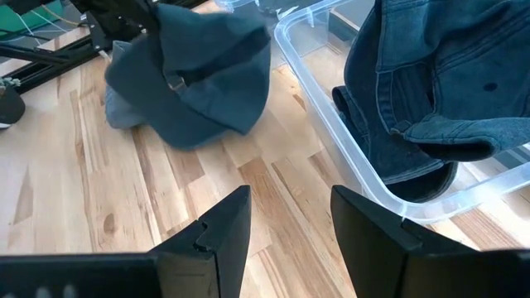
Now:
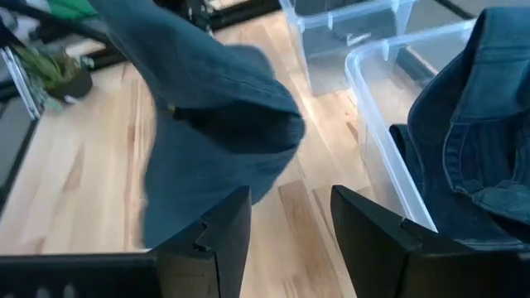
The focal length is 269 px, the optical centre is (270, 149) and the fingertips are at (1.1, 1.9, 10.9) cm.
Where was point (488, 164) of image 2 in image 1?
[414, 104]
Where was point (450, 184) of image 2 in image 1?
[387, 128]
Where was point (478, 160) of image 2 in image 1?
[405, 102]
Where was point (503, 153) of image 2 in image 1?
[424, 92]
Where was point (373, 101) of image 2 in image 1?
[307, 69]
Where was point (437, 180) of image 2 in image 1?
[378, 129]
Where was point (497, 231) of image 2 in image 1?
[424, 158]
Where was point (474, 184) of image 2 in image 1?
[404, 123]
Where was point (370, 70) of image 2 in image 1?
[301, 39]
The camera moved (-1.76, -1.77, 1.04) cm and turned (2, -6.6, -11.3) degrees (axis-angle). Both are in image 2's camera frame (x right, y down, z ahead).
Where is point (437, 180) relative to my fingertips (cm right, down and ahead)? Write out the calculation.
In image 1: (378, 129)
Lens distortion: small, but the shift is too small to rely on once the turn is undone
Depth by eye ≈ 28.1 cm
Right of the camera ≈ 17.6 cm
Down from the camera ≈ 3.3 cm
From the fingertips = (right, down, depth) - fingertips = (17.6, 3.3, 28.1) - (1.1, 1.9, 10.9) = (16.5, 1.4, 17.2) cm
Between the fingers? no
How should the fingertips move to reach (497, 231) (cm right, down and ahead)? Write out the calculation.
In image 1: (424, 158)
Lens distortion: small
Without the rotation = (424, 158) rotated by (-2, 6.6, 11.3) degrees = (463, 204)
Parallax in x = 463 - 497 = -34 px
Pixels from centre = 463 - 270 = 193 px
Depth = (focal length * move right - pixels from centre * move ahead) / parallax = (269 * (-1.76) - 193 * 1.04) / (-34) = (-473.44 - 200.72) / (-34) = -674.16 / (-34) = 19.8 cm
Right of the camera ≈ 16.9 cm
Down from the camera ≈ 6.1 cm
From the fingertips = (right, down, depth) - fingertips = (16.9, 6.1, 19.8) - (1.1, 1.9, 10.9) = (15.8, 4.2, 8.9) cm
Between the fingers? no
